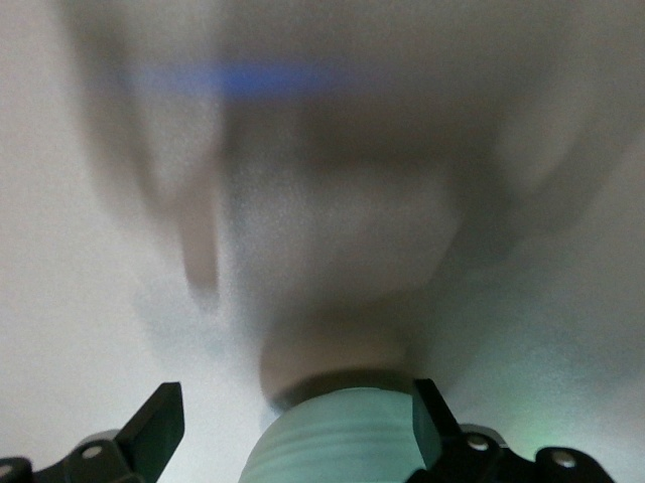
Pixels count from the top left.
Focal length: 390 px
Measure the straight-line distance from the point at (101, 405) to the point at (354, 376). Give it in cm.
around 14.3 centimetres
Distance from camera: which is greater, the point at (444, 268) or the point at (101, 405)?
the point at (101, 405)
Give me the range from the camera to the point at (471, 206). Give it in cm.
around 12.9 centimetres
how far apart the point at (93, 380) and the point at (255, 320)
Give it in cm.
around 10.3 centimetres
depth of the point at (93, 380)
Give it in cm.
around 19.9 centimetres
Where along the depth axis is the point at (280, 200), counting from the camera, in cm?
around 12.5 centimetres
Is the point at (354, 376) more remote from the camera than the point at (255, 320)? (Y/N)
Y
